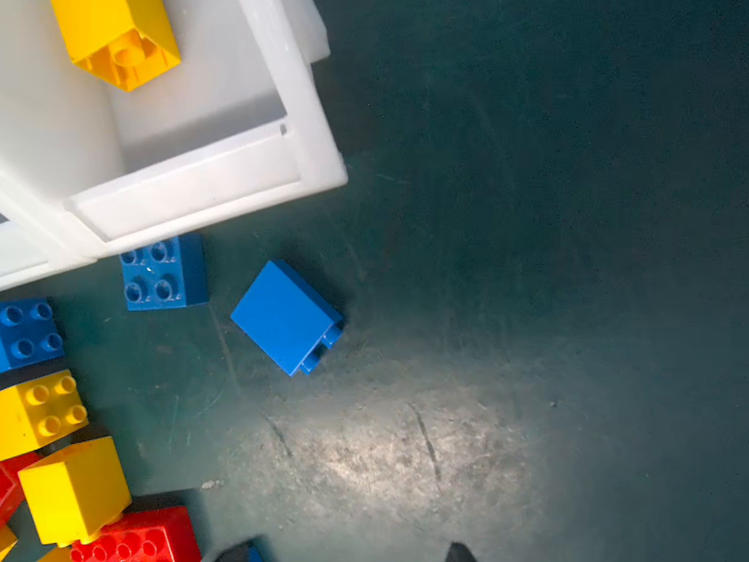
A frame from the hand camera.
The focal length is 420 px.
1. quick one: does the yellow block seen at (73, 486) move right or left to get to the small blue square brick seen at (287, 319)?
right
2. Looking at the picture, is the yellow block seen at (73, 486) down or up from the small blue square brick seen at (287, 319)? Just say which.
down
3. Looking at the gripper camera image, is the small blue square brick seen at (287, 319) wider than 29 mm?
yes
4. In the frame, is the yellow lego seen at (36, 412) to the right or to the left of the small blue square brick seen at (287, 319)?
left
5. Which vertical direction in the frame gets the small blue square brick seen at (287, 319) over to the yellow lego seen at (36, 412)?
down
